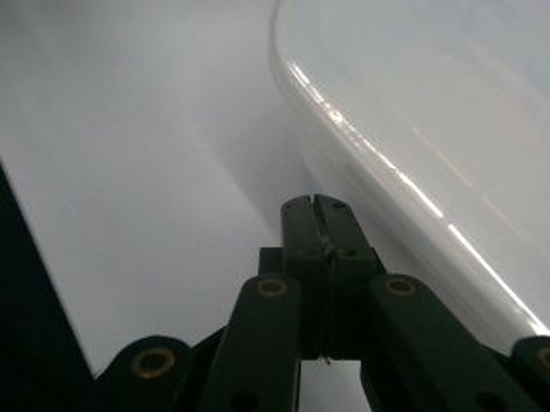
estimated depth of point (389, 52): 6 inches
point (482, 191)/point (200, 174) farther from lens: Point (200, 174)
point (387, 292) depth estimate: 3 inches
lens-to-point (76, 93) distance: 7 inches
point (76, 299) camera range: 6 inches
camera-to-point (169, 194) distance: 6 inches
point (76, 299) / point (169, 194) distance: 2 inches
